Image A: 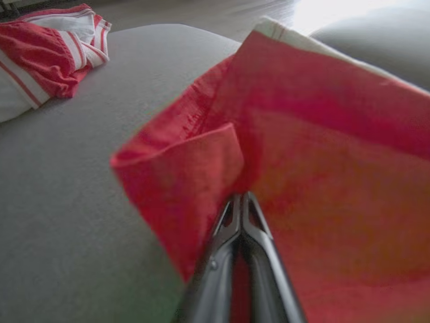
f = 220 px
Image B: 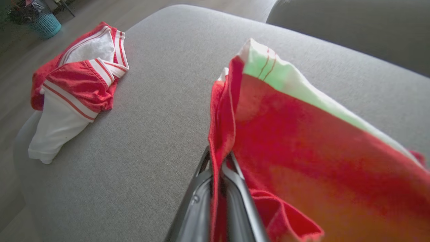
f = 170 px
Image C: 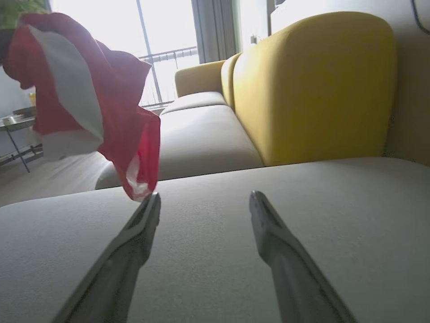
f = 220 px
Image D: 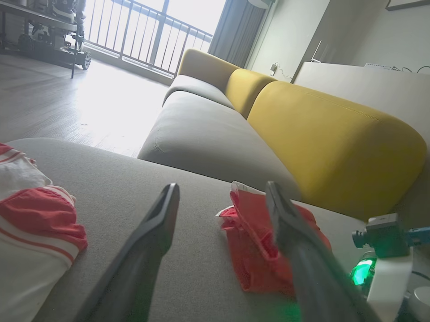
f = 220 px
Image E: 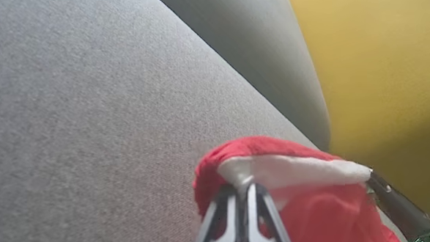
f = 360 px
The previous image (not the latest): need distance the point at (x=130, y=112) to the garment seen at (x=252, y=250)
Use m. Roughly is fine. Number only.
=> 1.73
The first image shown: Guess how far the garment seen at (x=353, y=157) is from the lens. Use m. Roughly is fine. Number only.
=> 0.11
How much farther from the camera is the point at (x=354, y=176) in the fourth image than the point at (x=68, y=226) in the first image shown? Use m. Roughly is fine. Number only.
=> 0.53
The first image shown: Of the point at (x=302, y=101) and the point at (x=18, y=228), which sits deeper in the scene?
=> point at (x=18, y=228)
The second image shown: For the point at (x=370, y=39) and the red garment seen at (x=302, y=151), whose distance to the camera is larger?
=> point at (x=370, y=39)
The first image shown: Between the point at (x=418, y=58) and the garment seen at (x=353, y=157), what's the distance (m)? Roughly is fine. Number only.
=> 0.46
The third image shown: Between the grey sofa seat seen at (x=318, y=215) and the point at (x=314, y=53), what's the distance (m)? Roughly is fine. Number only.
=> 0.38
